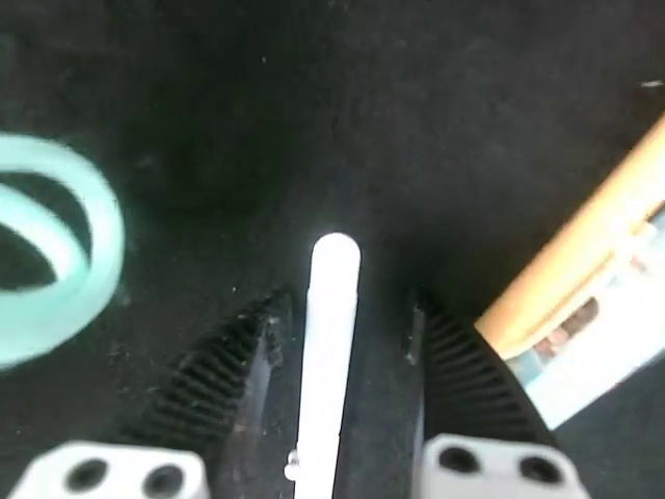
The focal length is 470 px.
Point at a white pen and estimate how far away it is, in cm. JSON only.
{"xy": [329, 312], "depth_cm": 12.5}
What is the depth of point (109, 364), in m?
0.141
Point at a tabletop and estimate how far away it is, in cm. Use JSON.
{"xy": [467, 104], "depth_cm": 10.0}
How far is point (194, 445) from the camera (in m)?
0.084
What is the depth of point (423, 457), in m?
0.077
